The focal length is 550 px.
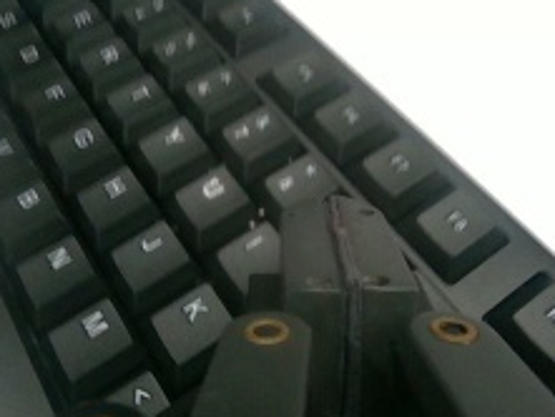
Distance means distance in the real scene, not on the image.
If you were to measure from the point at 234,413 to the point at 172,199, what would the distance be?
80mm

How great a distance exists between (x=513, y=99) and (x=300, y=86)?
7.3 cm

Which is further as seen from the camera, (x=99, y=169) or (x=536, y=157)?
(x=536, y=157)

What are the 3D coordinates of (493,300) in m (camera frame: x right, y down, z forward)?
(0.046, 0.019, 0.115)

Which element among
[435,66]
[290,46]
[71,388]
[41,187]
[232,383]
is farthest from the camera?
[435,66]

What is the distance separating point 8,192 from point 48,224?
0.015 m

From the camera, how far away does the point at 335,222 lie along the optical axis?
93 millimetres

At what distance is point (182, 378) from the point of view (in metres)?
0.107

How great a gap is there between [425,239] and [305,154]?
1.41 inches

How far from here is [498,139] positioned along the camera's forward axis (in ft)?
0.531

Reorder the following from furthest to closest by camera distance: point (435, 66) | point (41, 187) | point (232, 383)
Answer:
point (435, 66)
point (41, 187)
point (232, 383)

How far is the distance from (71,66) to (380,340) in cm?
12.6

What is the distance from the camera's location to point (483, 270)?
4.65 inches

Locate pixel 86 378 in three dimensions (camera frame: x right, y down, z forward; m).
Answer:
(-0.038, 0.034, 0.108)

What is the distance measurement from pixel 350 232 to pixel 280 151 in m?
0.049

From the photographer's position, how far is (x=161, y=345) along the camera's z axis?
0.110 meters

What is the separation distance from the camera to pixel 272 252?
0.118 meters

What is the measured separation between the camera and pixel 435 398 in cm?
6.1

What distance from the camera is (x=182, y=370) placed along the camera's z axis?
0.353 feet

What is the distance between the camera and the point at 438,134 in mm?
163

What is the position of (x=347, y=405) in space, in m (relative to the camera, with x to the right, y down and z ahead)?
(0.010, 0.028, 0.077)

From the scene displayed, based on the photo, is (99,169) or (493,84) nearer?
(99,169)
